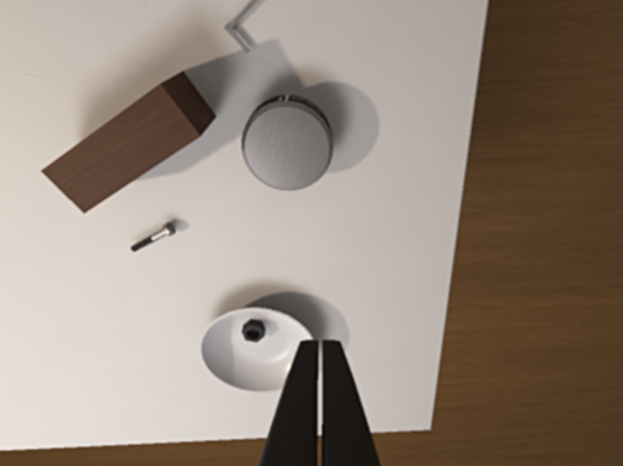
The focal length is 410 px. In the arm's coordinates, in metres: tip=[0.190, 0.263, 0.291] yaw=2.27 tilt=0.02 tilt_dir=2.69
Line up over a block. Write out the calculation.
Block: pixel (132, 143)
Spot straight below the gripper: (316, 130)
Gap right in the image ≈ -0.152 m
Gap up in the image ≈ -0.003 m
Image right, in the arm's axes = (cos(yaw), sin(yaw)) = (cos(2.27), sin(2.27)) = (-0.644, 0.765)
Image up, in the arm's axes = (-sin(yaw), cos(yaw)) = (-0.765, -0.644)
Move = gap right * image right + gap up * image up = -0.152 * (-0.644, 0.765) + (-0.003) * (-0.765, -0.644) = (0.100, -0.114) m
Target = tip + move = (0.190, 0.263) + (0.100, -0.114) = (0.290, 0.149) m
Distance to move = sqrt(0.100^2 + (-0.114)^2) = 0.152 m
Lined up before the move (within 0.02 m)? 0.152 >= 0.02, so no
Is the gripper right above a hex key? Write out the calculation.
Hex key: pixel (251, 6)
Spot straight below the gripper: (316, 130)
Gap right in the image ≈ -0.054 m
Gap up in the image ≈ 0.095 m
Image right, in the arm's axes = (cos(yaw), sin(yaw)) = (cos(2.27), sin(2.27)) = (-0.644, 0.765)
Image up, in the arm's axes = (-sin(yaw), cos(yaw)) = (-0.765, -0.644)
Move = gap right * image right + gap up * image up = -0.054 * (-0.644, 0.765) + 0.095 * (-0.765, -0.644) = (-0.038, -0.102) m
Target = tip + move = (0.190, 0.263) + (-0.038, -0.102) = (0.152, 0.161) m
Distance to move = sqrt((-0.038)^2 + (-0.102)^2) = 0.109 m
Lined up (within 0.02 m)? 0.109 >= 0.02, so no
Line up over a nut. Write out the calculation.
Nut: pixel (254, 326)
Spot straight below the gripper: (316, 130)
Gap right in the image ≈ -0.077 m
Gap up in the image ≈ -0.248 m
Image right, in the arm's axes = (cos(yaw), sin(yaw)) = (cos(2.27), sin(2.27)) = (-0.644, 0.765)
Image up, in the arm's axes = (-sin(yaw), cos(yaw)) = (-0.765, -0.644)
Move = gap right * image right + gap up * image up = -0.077 * (-0.644, 0.765) + (-0.248) * (-0.765, -0.644) = (0.239, 0.101) m
Target = tip + move = (0.190, 0.263) + (0.239, 0.101) = (0.429, 0.364) m
Distance to move = sqrt(0.239^2 + 0.101^2) = 0.259 m
Lined up before the move (within 0.02 m)? 0.259 >= 0.02, so no
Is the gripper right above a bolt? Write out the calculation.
Bolt: pixel (155, 236)
Spot straight below the gripper: (316, 130)
Gap right in the image ≈ -0.175 m
Gap up in the image ≈ -0.124 m
Image right, in the arm's axes = (cos(yaw), sin(yaw)) = (cos(2.27), sin(2.27)) = (-0.644, 0.765)
Image up, in the arm's axes = (-sin(yaw), cos(yaw)) = (-0.765, -0.644)
Move = gap right * image right + gap up * image up = -0.175 * (-0.644, 0.765) + (-0.124) * (-0.765, -0.644) = (0.208, -0.054) m
Target = tip + move = (0.190, 0.263) + (0.208, -0.054) = (0.398, 0.209) m
Distance to move = sqrt(0.208^2 + (-0.054)^2) = 0.215 m
Lined up (within 0.02 m)? 0.215 >= 0.02, so no
